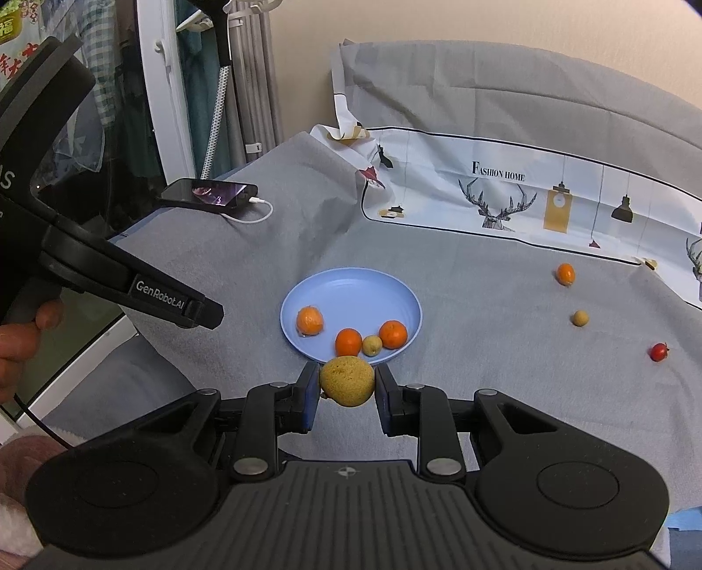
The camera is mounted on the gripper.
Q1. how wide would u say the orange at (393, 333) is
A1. 1.4 inches

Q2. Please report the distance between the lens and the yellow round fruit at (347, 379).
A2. 5.1 inches

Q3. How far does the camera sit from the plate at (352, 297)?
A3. 19.9 inches

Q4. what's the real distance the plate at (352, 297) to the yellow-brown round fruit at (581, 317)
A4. 15.0 inches

